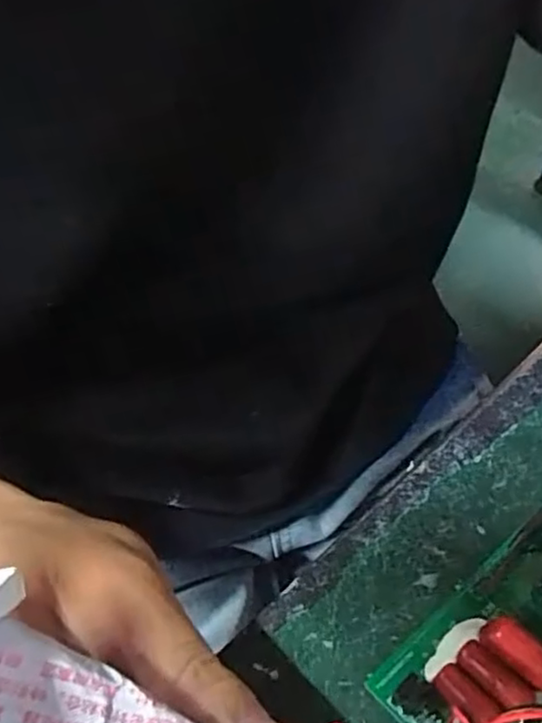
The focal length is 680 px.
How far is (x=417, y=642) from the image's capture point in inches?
6.96

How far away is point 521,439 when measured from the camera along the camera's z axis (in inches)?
8.72

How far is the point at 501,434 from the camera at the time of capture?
0.224m

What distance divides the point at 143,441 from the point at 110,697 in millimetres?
242

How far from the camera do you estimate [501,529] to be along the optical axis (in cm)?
20.0

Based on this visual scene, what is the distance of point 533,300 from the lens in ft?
4.109

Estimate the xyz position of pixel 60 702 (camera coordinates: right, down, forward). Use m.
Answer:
(-0.038, 0.062, 0.116)

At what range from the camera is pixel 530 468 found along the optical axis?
21.4 cm

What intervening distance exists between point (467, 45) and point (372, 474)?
220mm

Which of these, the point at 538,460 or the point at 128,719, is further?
the point at 538,460

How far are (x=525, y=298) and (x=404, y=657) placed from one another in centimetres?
117.9

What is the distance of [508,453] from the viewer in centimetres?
21.8

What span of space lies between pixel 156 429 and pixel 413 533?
0.625 feet

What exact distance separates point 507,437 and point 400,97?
0.134 meters

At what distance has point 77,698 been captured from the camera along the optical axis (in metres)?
0.117

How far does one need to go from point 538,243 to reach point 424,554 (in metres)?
1.242

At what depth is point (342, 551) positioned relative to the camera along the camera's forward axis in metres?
0.200

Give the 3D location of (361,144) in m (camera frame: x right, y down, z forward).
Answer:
(0.038, -0.081, 0.290)

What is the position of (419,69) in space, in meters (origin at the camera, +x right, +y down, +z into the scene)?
(0.054, -0.099, 0.264)
